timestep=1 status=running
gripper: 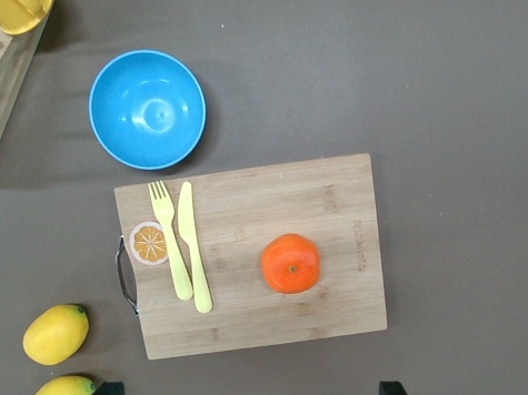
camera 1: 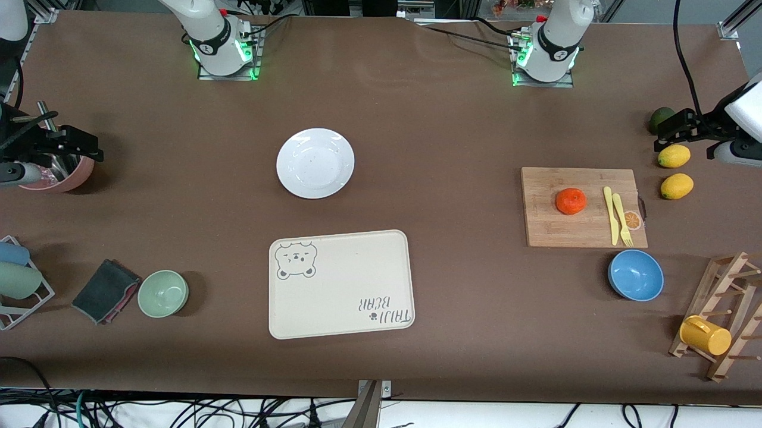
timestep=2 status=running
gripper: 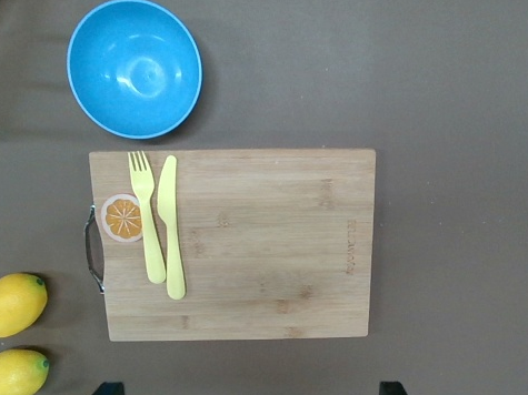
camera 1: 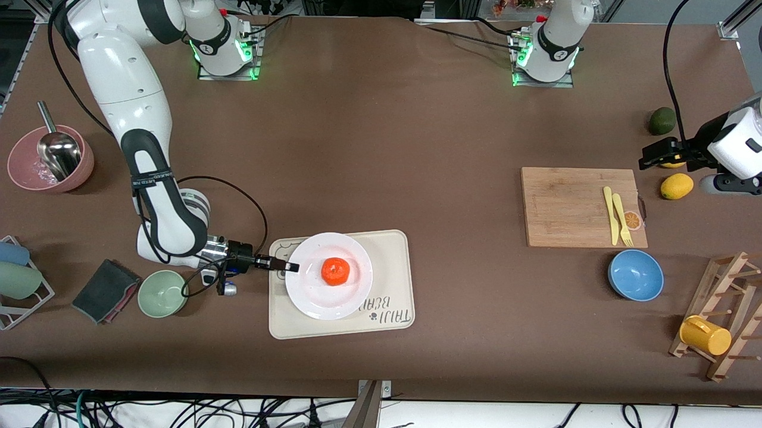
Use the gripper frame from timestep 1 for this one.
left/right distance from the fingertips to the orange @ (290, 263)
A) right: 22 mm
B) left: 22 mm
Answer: A
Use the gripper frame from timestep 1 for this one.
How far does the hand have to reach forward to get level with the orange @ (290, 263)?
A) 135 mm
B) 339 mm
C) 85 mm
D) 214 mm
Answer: B
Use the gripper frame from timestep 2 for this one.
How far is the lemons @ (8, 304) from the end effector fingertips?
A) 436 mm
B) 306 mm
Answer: A
